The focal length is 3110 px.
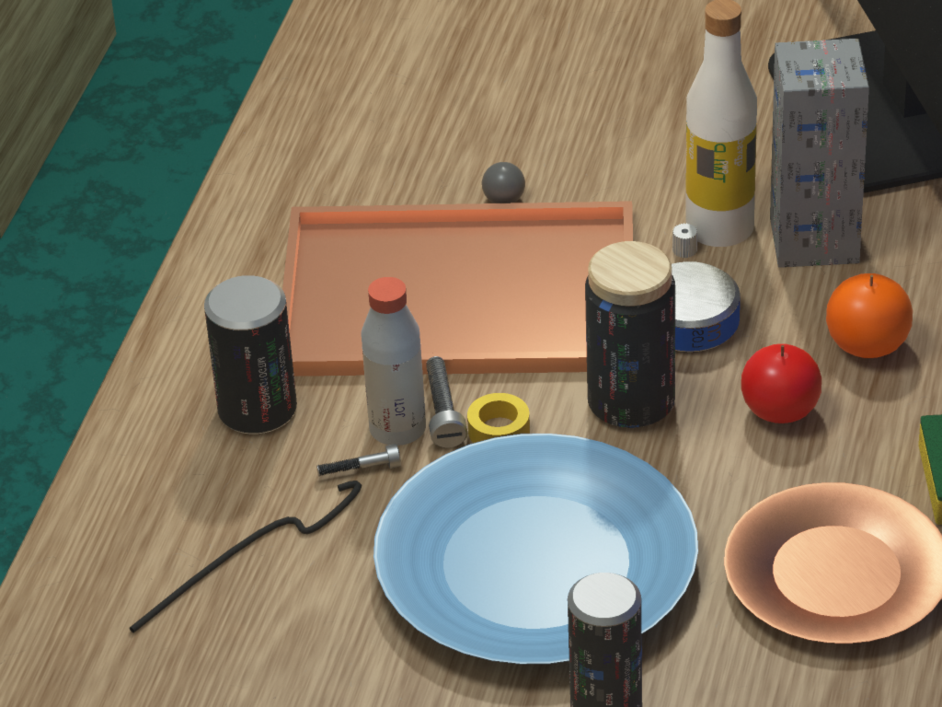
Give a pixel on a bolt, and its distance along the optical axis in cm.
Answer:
[363, 461], 251.4 cm

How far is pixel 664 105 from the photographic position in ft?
9.434

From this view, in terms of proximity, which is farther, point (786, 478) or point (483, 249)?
point (483, 249)

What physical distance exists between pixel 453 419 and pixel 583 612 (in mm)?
351

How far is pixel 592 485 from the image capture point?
2.487 meters

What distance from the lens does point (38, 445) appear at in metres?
3.961

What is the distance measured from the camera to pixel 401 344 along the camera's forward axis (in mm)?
2478

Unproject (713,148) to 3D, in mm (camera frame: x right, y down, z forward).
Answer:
(206, -174, 2649)

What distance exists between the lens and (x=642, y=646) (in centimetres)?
236.7

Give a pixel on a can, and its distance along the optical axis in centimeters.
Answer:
(704, 307), 260.6 centimeters

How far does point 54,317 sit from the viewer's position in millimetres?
4148

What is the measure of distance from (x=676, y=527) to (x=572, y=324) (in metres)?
0.274

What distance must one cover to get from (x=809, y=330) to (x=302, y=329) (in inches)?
16.95

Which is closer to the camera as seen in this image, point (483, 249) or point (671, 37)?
point (483, 249)

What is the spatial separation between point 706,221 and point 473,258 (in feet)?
0.673

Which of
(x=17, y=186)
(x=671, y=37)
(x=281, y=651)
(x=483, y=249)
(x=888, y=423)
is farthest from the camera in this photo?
(x=17, y=186)

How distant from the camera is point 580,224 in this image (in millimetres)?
2746

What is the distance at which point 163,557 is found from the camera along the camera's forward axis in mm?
2460

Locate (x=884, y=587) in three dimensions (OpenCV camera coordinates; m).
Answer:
(0.318, 0.180, 2.397)
